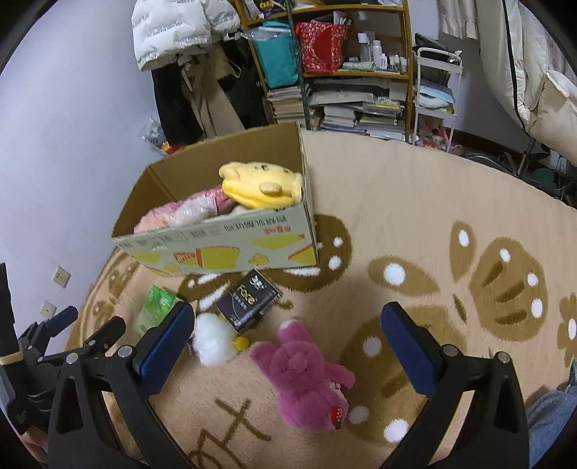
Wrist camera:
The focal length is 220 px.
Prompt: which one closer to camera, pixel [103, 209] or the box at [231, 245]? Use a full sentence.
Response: When pixel [103, 209] and the box at [231, 245] are compared by distance to the camera, the closer is the box at [231, 245].

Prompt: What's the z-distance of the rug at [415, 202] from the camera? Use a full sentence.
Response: Seen from the camera, the rug at [415, 202] lies at a depth of 0.28 meters.

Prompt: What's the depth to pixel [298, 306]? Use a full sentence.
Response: Pixel [298, 306] has a depth from the camera of 0.24 meters.

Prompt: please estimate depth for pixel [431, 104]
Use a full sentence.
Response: From the lens, pixel [431, 104] is about 0.65 meters away.

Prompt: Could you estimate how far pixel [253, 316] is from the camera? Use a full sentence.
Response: From where the picture was taken, pixel [253, 316] is about 0.23 meters away.

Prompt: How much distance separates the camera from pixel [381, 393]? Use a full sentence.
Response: In camera coordinates, pixel [381, 393] has a depth of 0.17 meters.

